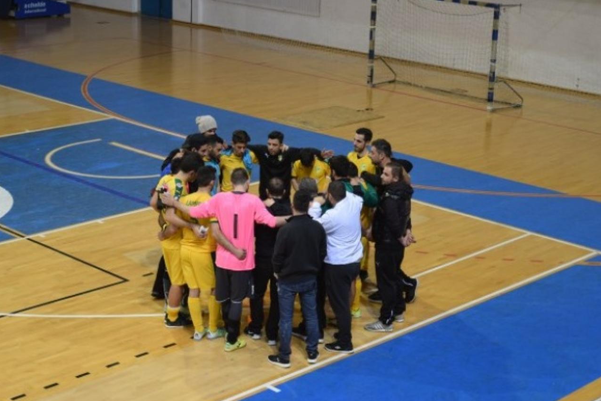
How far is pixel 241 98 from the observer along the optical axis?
24064 mm

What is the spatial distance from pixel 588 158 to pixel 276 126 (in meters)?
6.51

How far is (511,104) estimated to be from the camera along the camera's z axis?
2421 cm

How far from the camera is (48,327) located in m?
11.7

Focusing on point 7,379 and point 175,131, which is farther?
point 175,131

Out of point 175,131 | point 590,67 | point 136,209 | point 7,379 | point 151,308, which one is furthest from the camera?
point 590,67

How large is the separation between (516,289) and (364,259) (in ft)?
6.73

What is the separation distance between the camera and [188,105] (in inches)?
916

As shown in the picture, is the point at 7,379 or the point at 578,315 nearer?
the point at 7,379

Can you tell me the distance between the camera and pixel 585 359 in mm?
11239

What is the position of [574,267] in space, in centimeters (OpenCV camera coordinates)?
(386, 95, 1403)

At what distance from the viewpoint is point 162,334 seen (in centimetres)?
1160

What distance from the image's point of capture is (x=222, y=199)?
10.7 m

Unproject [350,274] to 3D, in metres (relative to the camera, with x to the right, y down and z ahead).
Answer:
(0.56, 0.82, 10.99)

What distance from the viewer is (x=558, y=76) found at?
85.3 ft

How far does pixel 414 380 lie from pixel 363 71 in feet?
59.5

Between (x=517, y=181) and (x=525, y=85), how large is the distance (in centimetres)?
907

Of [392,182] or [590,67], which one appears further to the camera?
[590,67]

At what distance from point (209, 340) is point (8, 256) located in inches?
156

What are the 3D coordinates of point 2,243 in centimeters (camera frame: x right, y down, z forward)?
(-429, 62, 1435)

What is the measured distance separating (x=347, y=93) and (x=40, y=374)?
51.4ft

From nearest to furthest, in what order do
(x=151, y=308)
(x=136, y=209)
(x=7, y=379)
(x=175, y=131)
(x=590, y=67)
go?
(x=7, y=379) → (x=151, y=308) → (x=136, y=209) → (x=175, y=131) → (x=590, y=67)

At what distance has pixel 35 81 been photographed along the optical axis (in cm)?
2535
